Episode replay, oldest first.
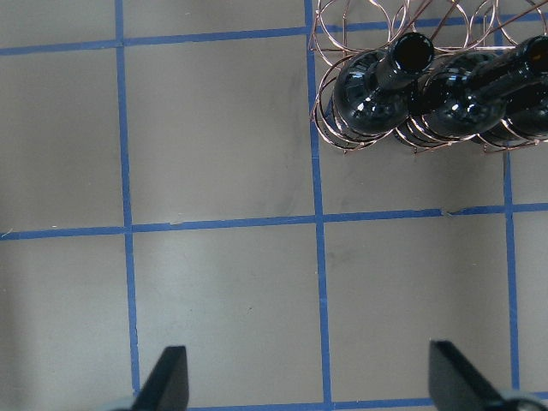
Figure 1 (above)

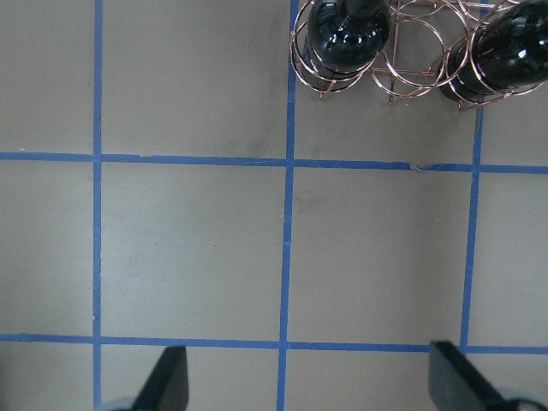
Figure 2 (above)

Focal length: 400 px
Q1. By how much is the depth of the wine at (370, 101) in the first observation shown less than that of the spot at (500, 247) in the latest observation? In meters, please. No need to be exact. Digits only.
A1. 0.19

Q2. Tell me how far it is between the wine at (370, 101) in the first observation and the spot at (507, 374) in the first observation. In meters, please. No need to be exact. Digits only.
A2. 0.41

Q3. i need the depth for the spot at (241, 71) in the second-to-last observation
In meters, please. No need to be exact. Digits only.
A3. 0.50

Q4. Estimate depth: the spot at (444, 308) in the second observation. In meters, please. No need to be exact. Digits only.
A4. 0.52

